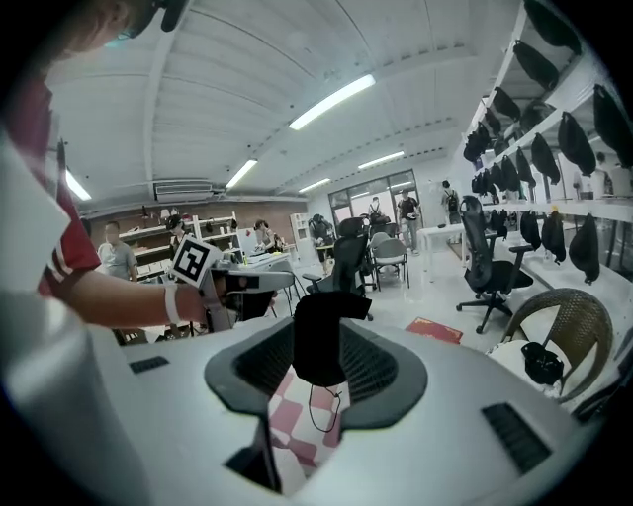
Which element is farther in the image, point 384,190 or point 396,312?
point 384,190

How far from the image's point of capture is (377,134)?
2678 mm

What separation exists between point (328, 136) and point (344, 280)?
285.5 centimetres

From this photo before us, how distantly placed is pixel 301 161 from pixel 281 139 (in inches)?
55.62

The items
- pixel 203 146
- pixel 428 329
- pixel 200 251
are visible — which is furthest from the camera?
pixel 203 146

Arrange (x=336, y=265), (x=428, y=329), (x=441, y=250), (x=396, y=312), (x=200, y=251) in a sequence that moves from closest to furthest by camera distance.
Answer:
(x=200, y=251) < (x=428, y=329) < (x=336, y=265) < (x=396, y=312) < (x=441, y=250)

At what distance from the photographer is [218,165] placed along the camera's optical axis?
2624 mm

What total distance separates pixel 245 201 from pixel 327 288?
404.1 centimetres

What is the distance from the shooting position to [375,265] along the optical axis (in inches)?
83.87

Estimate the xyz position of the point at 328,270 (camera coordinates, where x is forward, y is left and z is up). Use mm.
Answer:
(3086, -278, -496)

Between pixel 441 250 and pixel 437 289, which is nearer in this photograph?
pixel 437 289

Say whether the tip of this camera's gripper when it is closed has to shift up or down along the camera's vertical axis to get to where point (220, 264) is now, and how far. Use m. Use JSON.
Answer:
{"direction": "up", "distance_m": 0.026}

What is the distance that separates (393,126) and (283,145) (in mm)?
2318

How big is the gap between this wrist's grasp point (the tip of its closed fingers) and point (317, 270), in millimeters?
3917

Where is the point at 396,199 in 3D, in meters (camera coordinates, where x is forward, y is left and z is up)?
(4.377, -2.621, 1.553)

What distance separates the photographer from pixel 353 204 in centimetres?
477.9

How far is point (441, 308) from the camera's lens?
50.49 inches

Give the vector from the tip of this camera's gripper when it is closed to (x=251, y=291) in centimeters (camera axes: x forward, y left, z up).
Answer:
(10.4, 9.0, -1.4)

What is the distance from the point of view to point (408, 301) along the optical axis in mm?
1626

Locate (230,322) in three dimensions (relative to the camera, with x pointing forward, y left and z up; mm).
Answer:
(197, 131, -118)

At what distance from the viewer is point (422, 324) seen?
407mm

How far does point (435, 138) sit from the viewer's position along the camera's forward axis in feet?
8.697

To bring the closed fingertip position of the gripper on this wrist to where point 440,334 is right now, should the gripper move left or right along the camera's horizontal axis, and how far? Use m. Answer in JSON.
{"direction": "right", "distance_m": 0.390}

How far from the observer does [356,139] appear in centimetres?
284.9

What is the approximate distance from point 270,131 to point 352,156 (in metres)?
2.196

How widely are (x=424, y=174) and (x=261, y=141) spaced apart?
4583mm
